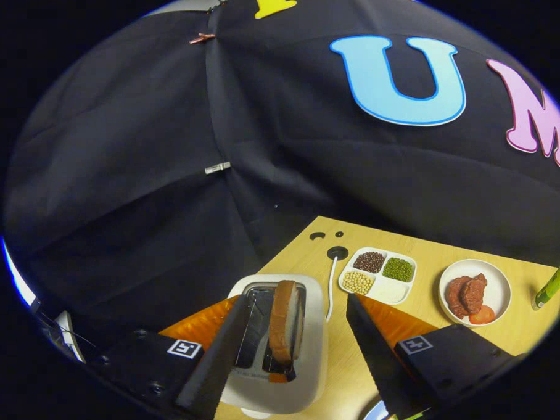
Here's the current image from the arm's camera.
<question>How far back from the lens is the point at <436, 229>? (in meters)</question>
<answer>About 0.46m from the camera.</answer>
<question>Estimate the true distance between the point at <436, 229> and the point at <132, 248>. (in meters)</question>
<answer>About 1.01m.</answer>
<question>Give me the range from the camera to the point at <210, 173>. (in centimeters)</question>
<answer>78cm or so.</answer>
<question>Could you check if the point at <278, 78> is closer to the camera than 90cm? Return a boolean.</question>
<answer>True</answer>
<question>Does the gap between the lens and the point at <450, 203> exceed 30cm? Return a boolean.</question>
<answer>True</answer>
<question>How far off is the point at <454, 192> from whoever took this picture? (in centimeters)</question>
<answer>That's 38cm.</answer>
